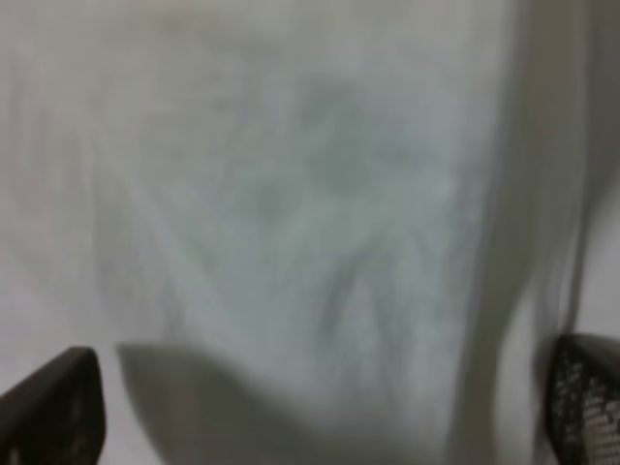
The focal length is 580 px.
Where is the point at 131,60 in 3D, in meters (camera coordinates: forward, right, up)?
(0.131, -0.039, 0.039)

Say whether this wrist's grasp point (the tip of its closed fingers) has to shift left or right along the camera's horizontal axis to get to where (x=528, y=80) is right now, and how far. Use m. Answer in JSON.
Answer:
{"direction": "right", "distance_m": 0.037}

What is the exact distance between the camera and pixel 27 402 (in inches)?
3.71

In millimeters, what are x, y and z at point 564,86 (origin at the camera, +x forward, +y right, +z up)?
(112, 49, 29)

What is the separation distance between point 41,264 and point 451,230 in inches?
3.93

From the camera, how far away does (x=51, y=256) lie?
146 millimetres

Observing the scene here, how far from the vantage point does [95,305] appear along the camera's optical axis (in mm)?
145

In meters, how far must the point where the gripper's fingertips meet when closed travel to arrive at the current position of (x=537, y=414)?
0.044

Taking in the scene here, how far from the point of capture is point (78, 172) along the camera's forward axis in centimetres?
14.1

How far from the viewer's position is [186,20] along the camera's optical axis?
0.124 metres

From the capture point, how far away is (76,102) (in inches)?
5.43

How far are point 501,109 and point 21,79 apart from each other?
110 mm

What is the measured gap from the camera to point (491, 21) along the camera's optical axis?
0.353 feet

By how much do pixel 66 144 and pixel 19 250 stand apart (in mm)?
29

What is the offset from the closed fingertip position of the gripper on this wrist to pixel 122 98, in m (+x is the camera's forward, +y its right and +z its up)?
(0.014, -0.047, 0.062)

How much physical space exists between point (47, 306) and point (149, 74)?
0.063 m

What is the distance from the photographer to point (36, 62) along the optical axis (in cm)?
13.9

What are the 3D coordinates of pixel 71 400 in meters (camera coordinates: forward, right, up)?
(0.104, -0.042, -0.029)

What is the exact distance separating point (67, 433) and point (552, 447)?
0.096 meters

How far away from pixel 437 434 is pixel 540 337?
0.030 meters

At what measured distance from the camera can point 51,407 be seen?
9.7 centimetres
